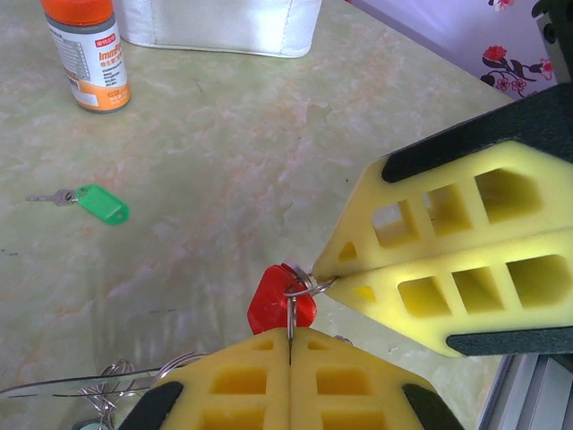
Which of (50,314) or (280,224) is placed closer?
(50,314)

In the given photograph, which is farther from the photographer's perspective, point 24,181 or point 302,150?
point 302,150

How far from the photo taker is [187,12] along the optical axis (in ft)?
1.301

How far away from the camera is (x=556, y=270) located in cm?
7.2

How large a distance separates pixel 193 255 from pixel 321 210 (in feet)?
0.411

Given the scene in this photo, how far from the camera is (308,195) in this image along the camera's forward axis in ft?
1.122

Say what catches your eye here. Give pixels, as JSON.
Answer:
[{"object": "red-tagged key", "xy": [273, 307]}]

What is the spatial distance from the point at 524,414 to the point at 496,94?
17.56 inches

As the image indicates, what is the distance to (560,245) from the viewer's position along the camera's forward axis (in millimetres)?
67

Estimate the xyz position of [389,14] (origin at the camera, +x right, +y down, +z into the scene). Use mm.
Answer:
(184, -358, 625)

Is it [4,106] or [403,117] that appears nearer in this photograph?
[4,106]

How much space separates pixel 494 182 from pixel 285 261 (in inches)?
8.93

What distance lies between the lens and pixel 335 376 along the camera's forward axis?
0.072m

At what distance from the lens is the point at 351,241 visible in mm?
88

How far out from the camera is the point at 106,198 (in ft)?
0.952

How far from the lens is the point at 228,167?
342 mm

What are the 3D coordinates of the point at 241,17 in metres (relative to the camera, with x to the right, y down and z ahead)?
(-0.053, -0.232, 0.411)

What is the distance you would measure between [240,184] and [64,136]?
0.169m
